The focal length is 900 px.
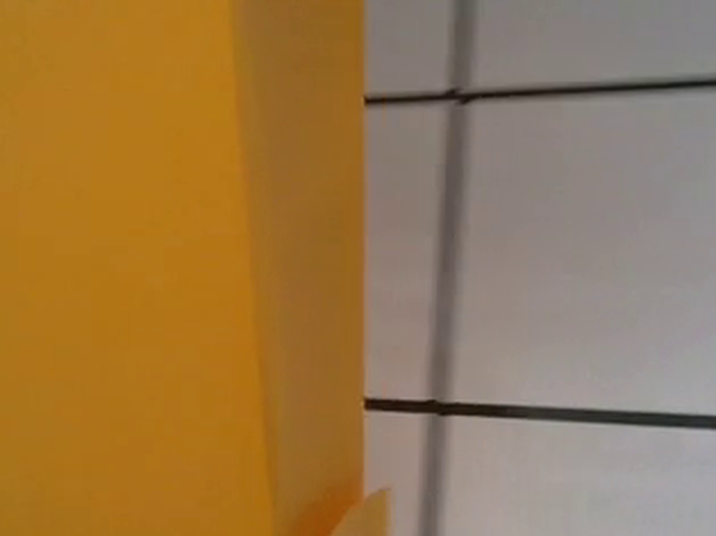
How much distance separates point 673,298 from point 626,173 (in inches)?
1.57

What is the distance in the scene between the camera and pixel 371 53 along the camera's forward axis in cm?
30.5

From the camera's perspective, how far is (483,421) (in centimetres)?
25.7

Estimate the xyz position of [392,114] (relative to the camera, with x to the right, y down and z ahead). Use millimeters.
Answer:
(10, -49, 296)

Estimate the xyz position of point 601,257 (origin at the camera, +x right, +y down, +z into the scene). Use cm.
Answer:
(6.9, -0.2, 26.6)

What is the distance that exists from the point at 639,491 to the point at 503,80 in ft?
0.429

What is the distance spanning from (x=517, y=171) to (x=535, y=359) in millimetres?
59

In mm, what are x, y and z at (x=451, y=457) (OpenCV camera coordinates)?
(26, 54, 255)

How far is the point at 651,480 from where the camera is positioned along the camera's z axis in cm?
24.2

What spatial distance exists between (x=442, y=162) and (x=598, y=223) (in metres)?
0.051

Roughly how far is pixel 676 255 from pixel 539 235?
0.038 metres

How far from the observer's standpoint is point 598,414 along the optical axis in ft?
0.823

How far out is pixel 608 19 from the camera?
29.0 centimetres

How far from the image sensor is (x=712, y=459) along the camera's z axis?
0.790 feet

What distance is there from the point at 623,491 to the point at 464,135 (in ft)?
0.383

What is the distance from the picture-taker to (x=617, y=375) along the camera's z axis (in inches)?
9.97

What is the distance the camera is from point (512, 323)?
0.868ft

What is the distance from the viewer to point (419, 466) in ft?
0.840
